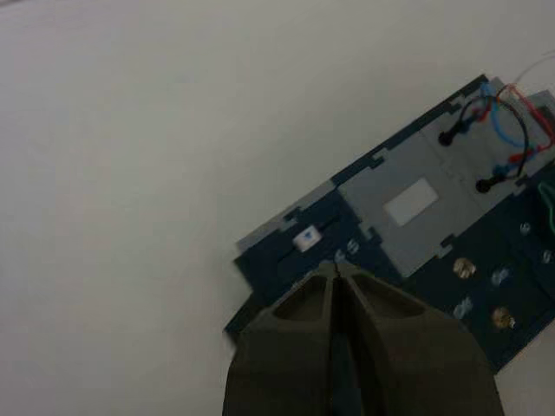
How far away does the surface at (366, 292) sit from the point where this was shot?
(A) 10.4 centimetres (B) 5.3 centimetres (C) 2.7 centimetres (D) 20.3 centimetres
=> (A) 10.4 centimetres
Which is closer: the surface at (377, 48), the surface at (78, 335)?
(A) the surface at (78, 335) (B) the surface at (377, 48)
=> (A) the surface at (78, 335)
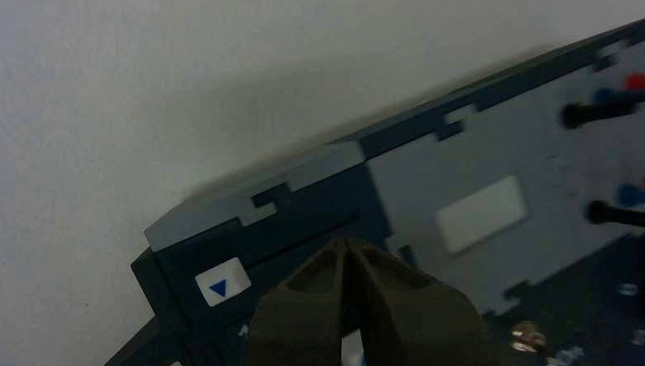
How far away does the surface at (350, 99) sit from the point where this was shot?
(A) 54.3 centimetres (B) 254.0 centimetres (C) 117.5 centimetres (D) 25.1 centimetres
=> (D) 25.1 centimetres
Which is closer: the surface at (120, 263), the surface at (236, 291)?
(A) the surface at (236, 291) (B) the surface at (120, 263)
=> (A) the surface at (236, 291)
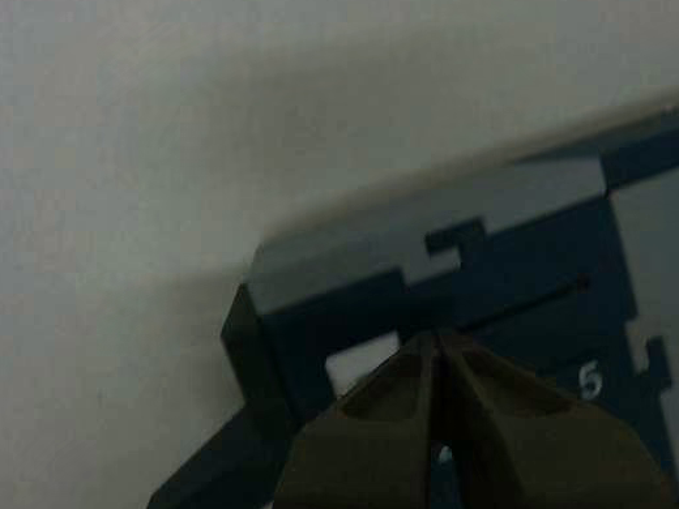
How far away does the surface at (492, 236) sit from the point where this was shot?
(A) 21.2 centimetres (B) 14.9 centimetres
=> (B) 14.9 centimetres
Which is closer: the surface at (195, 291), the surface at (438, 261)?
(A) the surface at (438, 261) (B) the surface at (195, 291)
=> (A) the surface at (438, 261)
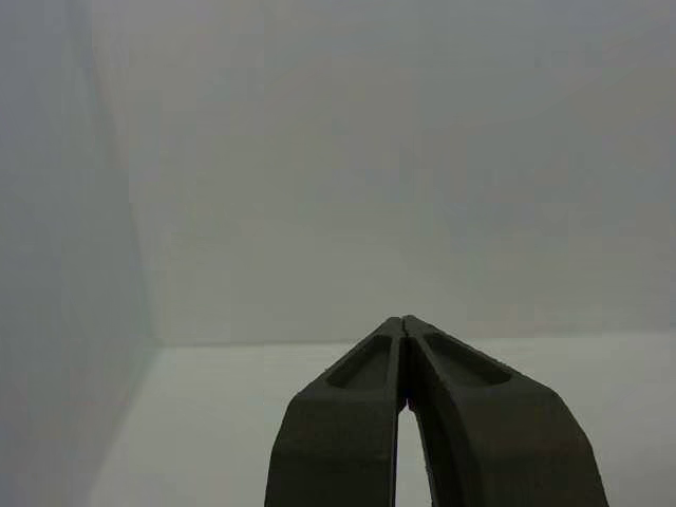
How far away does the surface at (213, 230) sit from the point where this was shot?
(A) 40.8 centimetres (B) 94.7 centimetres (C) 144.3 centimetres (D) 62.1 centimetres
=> (D) 62.1 centimetres
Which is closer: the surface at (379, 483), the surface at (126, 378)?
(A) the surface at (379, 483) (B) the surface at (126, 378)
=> (A) the surface at (379, 483)
